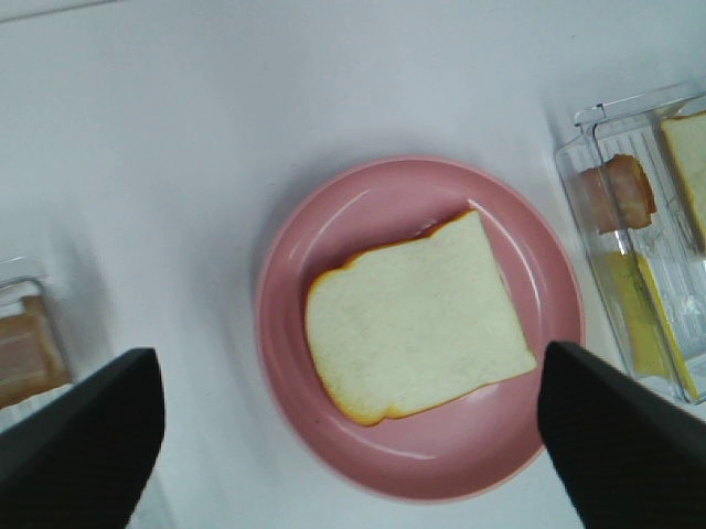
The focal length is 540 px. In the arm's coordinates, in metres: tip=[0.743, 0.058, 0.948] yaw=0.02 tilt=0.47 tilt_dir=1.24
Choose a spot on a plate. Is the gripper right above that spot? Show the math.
Plate: pixel (332, 211)
Where the gripper would land: (284, 317)
Offset right in the picture ≈ 0.029 m
Offset up in the picture ≈ 0.065 m
Picture right, in the arm's axes = (cos(yaw), sin(yaw)) = (cos(0.02), sin(0.02)) = (1.000, 0.020)
Picture up, in the arm's axes = (-sin(yaw), cos(yaw)) = (-0.020, 1.000)
Move = offset right * picture right + offset up * picture up = 0.029 * (1.000, 0.020) + 0.065 * (-0.020, 1.000) = (0.028, 0.066) m
Target = tip + move = (0.743, 0.058) + (0.028, 0.066) = (0.771, 0.124) m
Distance to move = sqrt(0.028^2 + 0.066^2) = 0.072 m
Lined up (within 0.02 m)? 0.072 >= 0.02, so no
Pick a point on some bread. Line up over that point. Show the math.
Bread: pixel (414, 320)
Where the gripper would land: (284, 317)
Offset right in the picture ≈ 0.077 m
Offset up in the picture ≈ -0.002 m
Picture right, in the arm's axes = (cos(yaw), sin(yaw)) = (cos(0.02), sin(0.02)) = (1.000, 0.020)
Picture up, in the arm's axes = (-sin(yaw), cos(yaw)) = (-0.020, 1.000)
Move = offset right * picture right + offset up * picture up = 0.077 * (1.000, 0.020) + (-0.002) * (-0.020, 1.000) = (0.077, 0.000) m
Target = tip + move = (0.743, 0.058) + (0.077, 0.000) = (0.820, 0.058) m
Distance to move = sqrt(0.077^2 + 0.000^2) = 0.077 m
Already lined up (within 0.02 m)? 0.077 >= 0.02, so no
